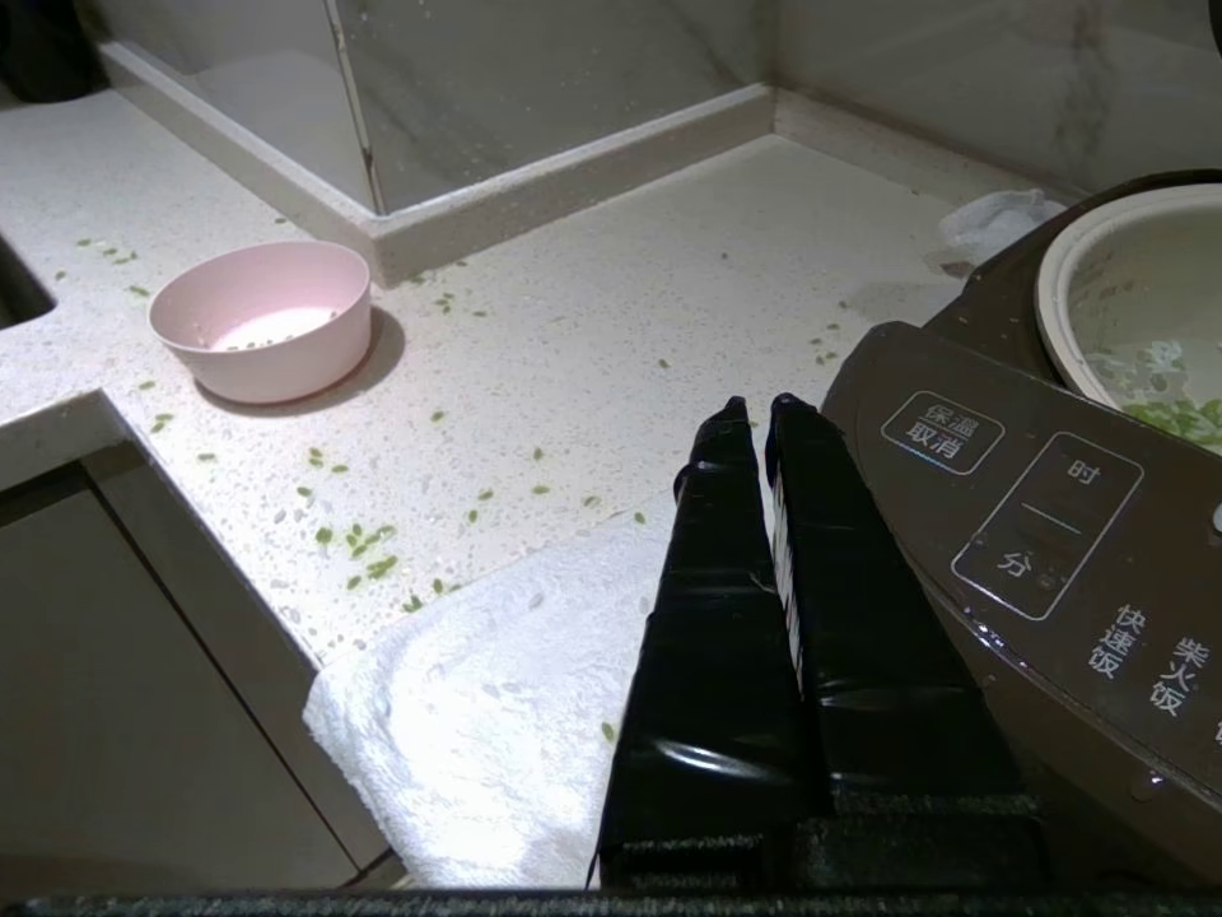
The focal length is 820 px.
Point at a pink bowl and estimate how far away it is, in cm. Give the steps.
Position in the image: (260, 316)
Opposite edges: (161, 338), (370, 308)
Span in pixels = √((370 - 161)² + (338 - 308)²) = 211 px
True span ≈ 11.8 cm
Depth = focal length · true span / span in pixels = 820 · 11.8 / 211 = 45.9 cm
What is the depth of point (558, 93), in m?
0.568
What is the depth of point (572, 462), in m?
0.391
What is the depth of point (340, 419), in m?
0.417
